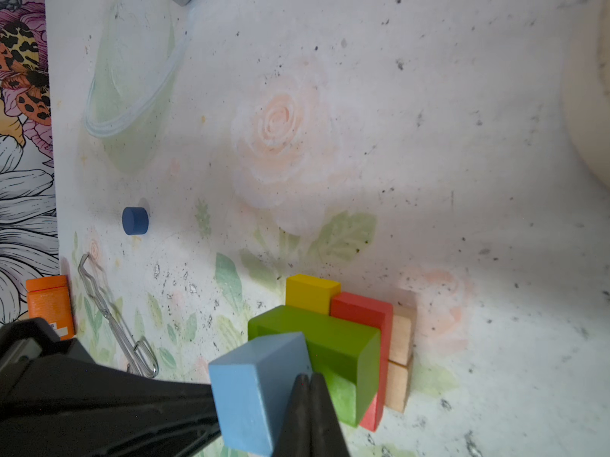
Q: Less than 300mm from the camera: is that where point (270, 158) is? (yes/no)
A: yes
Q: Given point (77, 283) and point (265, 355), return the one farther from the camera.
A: Point (77, 283) is deeper.
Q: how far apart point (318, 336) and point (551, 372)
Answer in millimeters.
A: Around 105mm, point to point.
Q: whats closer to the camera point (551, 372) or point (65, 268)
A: Point (551, 372).
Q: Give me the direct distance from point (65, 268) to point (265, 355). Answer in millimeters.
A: Close to 586mm.
